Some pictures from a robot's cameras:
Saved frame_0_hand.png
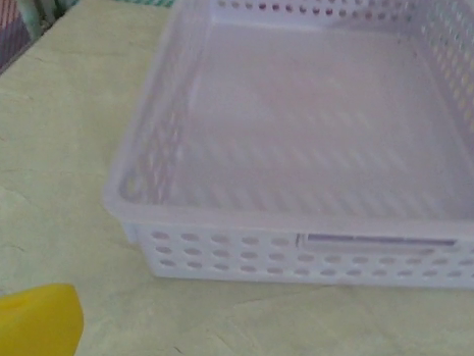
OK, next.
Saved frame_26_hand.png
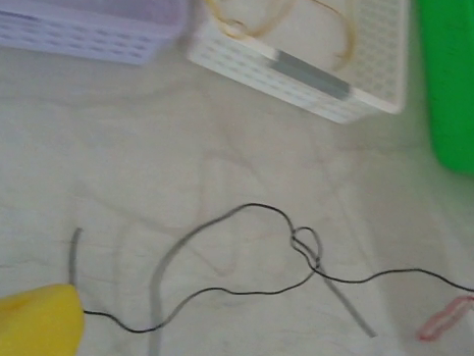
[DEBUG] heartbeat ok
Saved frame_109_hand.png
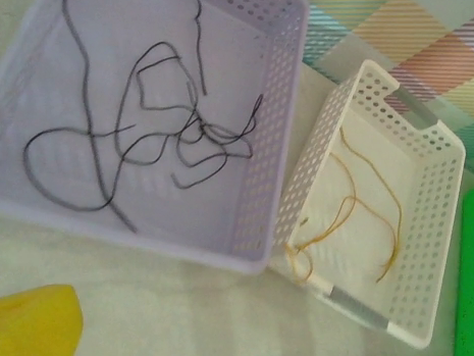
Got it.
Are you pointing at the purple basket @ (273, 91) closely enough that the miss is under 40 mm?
nope

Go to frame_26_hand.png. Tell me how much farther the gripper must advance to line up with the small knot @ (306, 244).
Around 247 mm forward.

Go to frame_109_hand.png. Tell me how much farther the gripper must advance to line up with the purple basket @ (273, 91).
The purple basket @ (273, 91) is 396 mm ahead.

